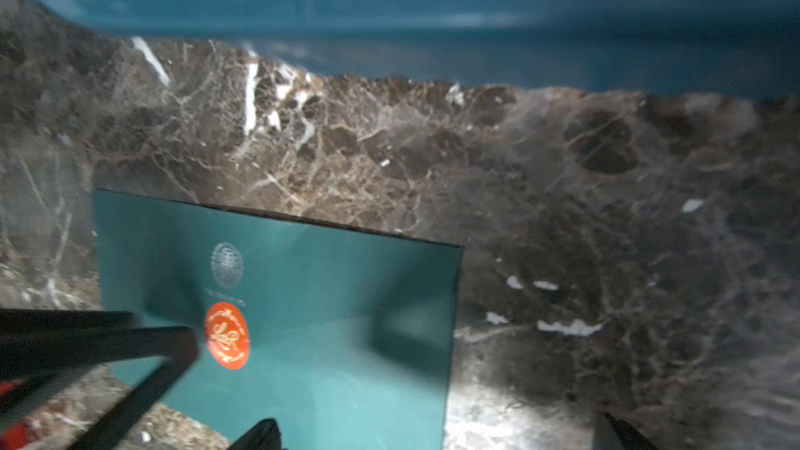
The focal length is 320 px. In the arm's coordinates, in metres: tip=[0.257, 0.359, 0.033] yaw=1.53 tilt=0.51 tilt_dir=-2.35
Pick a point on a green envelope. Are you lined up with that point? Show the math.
Green envelope: pixel (345, 299)
Where the gripper would land: (461, 393)
Error right in the image ≈ -0.048 m
Error up in the image ≈ 0.027 m
Image right, in the arm's axes = (cos(yaw), sin(yaw)) = (cos(1.53), sin(1.53)) = (0.041, 0.999)
Image up, in the arm's axes = (-sin(yaw), cos(yaw)) = (-0.999, 0.041)
Move = error right · image right + error up · image up = -0.048 · (0.041, 0.999) + 0.027 · (-0.999, 0.041) = (-0.029, -0.047) m
New position = tip + move = (0.257, 0.359) + (-0.029, -0.047) = (0.228, 0.312) m
Distance to move = √((-0.029)² + (-0.047)²) = 0.055 m
Lined up (within 0.02 m)? 0.055 ≥ 0.02, so no
